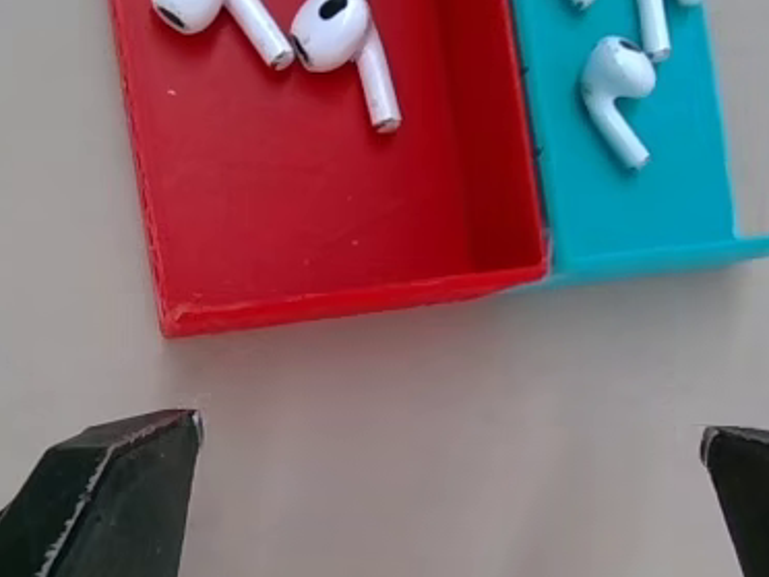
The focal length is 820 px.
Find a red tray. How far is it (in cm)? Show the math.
Location: (288, 216)
Endpoints: (131, 120), (518, 62)
Span in the image = √((518 − 131)² + (120 − 62)²) = 391 px
True span ≈ 7.7 cm
Distance from the camera = focal length × true span / span in the image = 820 × 7.7 / 391 = 16.1 cm
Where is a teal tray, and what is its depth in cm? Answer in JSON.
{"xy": [660, 218], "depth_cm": 19.5}
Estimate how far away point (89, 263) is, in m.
0.16
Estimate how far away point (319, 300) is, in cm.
14.3
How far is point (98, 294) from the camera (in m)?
0.16
